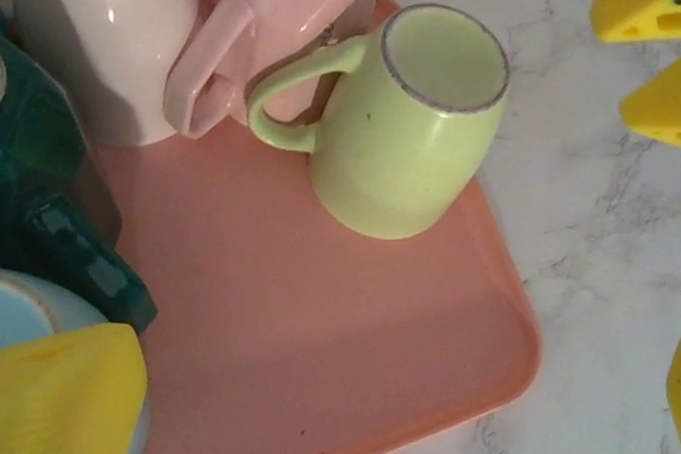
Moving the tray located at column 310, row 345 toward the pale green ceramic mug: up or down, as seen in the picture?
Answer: Up
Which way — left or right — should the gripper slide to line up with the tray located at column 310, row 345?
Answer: Left
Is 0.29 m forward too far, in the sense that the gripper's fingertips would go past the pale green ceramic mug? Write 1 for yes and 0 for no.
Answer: 1
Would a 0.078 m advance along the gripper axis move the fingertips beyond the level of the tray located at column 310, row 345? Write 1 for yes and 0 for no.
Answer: 0
